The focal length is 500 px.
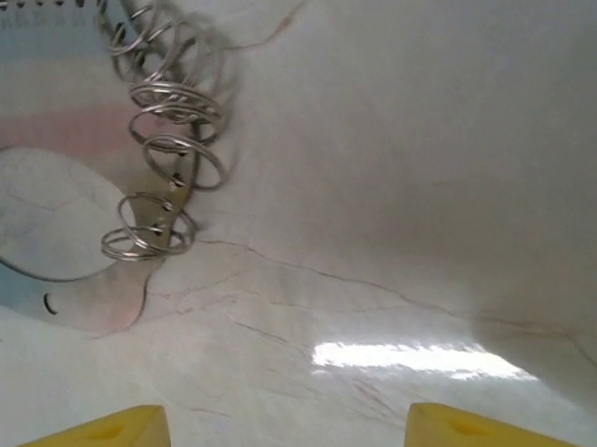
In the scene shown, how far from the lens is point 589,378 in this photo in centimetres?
9.8

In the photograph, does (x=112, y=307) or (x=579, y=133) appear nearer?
(x=579, y=133)

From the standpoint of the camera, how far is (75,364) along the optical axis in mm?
193

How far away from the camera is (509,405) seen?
4.25 inches

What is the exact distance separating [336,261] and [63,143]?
0.343 feet

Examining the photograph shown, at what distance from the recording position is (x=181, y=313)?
155mm

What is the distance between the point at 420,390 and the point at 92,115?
0.124 metres

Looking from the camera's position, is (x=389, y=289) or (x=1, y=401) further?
(x=1, y=401)

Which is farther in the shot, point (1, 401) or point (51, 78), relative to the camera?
point (1, 401)

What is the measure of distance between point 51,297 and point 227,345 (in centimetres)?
8.7

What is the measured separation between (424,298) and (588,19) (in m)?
0.061

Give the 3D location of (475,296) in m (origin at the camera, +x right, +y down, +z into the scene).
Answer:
(0.037, 0.015, 0.107)

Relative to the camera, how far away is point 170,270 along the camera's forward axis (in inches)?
6.02

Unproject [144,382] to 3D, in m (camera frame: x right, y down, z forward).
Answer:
(-0.054, 0.056, 0.173)

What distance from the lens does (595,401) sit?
3.89 inches

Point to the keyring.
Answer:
[163, 124]

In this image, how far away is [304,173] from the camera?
0.121 meters

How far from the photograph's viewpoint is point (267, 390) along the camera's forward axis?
0.143 metres
